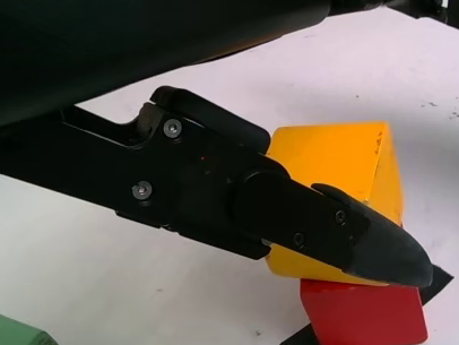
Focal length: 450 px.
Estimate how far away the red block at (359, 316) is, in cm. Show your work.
Real size ≈ 4.6 cm
Opposite edges: (309, 316), (423, 316)
Size in pixels = 423 - 309 = 114 px
Depth = focal length · real size / size in pixels = 450 · 4.6 / 114 = 18.2 cm
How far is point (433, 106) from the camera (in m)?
0.31
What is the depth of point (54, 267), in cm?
26.5
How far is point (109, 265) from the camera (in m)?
0.26
